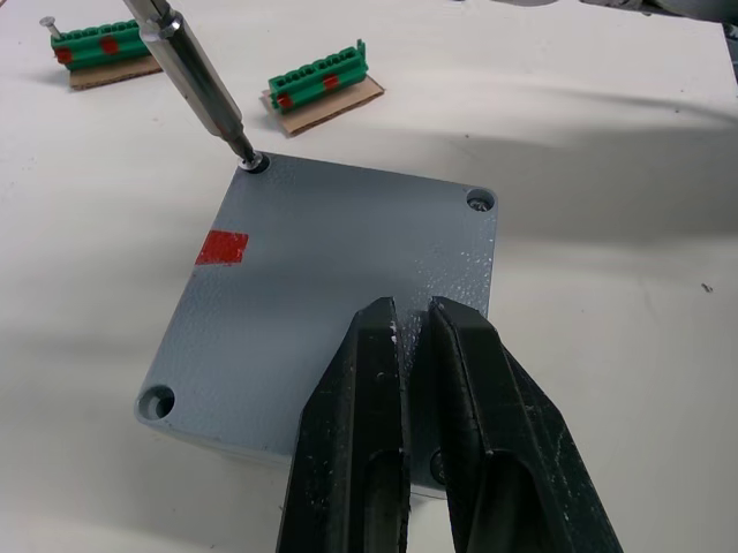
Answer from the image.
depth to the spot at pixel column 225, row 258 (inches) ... 4.1
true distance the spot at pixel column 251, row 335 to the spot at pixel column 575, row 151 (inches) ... 6.5
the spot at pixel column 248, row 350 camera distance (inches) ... 3.7
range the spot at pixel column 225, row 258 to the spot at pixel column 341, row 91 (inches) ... 5.3
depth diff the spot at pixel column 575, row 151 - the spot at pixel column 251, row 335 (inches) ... 3.9
